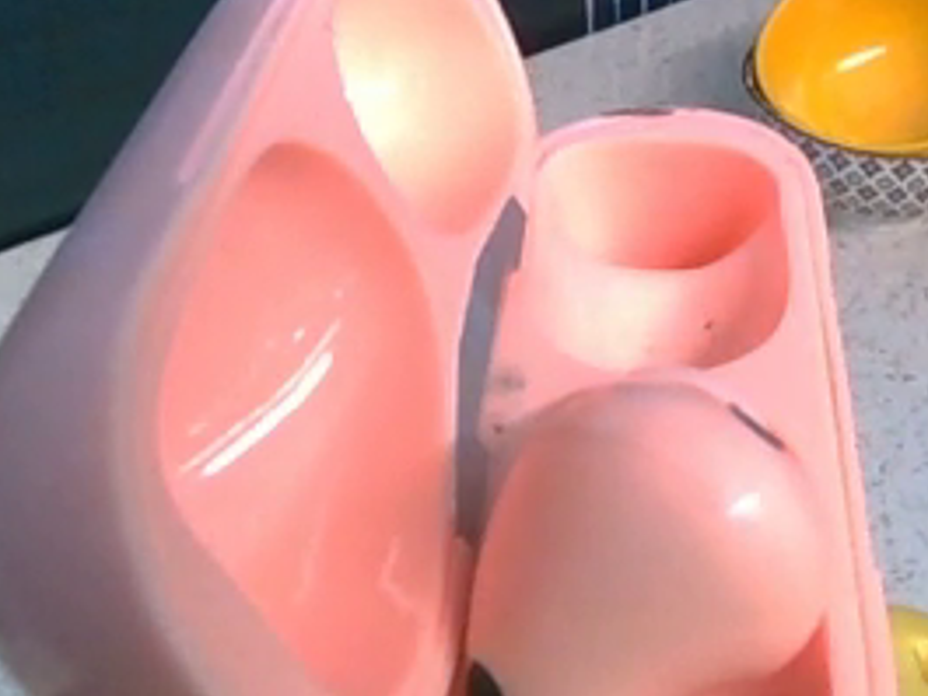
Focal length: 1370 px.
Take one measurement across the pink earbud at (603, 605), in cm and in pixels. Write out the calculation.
True size ~ 1.5 cm
Endpoints: (475, 594), (820, 625)
Size in the image = sqrt((820 - 475)**2 + (625 - 594)**2) = 346 px
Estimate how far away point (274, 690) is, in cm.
5.1
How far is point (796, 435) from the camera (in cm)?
6.7
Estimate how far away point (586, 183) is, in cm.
9.1
